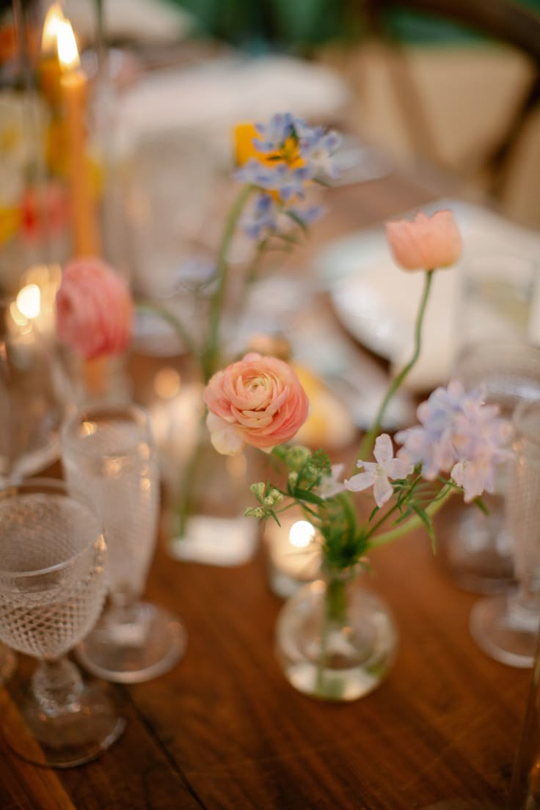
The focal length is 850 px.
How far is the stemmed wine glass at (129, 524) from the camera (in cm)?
66.5
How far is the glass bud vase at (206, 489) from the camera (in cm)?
79.9
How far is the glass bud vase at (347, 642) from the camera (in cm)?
66.5
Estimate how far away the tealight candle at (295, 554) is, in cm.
74.5
